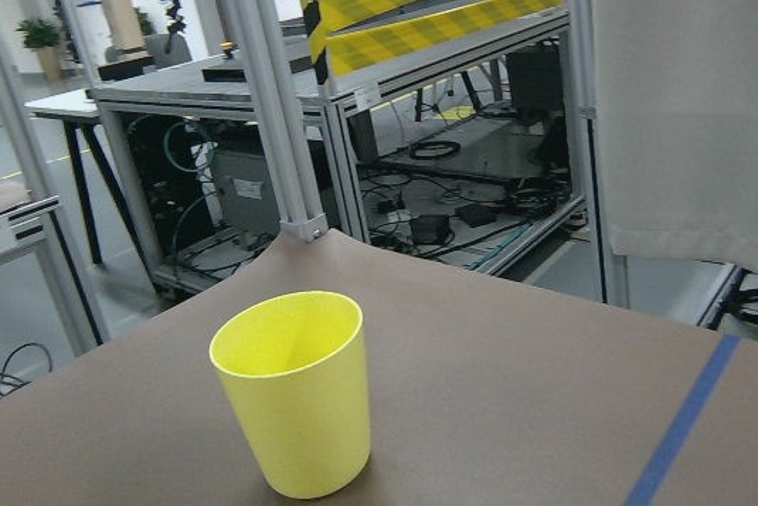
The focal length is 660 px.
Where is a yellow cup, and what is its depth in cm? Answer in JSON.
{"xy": [288, 357], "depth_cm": 38.7}
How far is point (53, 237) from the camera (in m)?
1.042
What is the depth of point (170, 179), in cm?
248.3
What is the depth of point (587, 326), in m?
0.450
